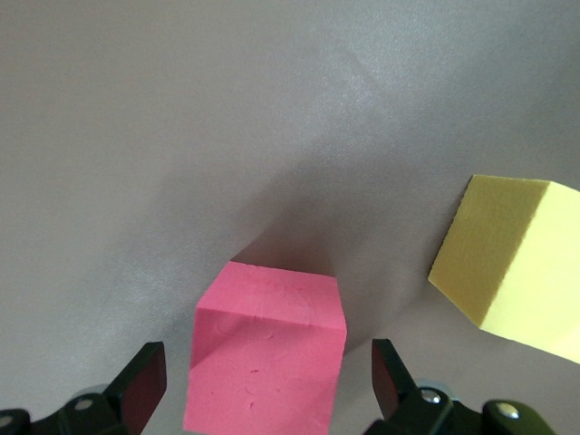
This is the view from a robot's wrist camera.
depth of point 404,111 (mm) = 175
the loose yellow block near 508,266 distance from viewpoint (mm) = 130
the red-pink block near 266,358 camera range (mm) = 141
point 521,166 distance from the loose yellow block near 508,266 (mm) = 74
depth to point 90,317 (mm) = 206
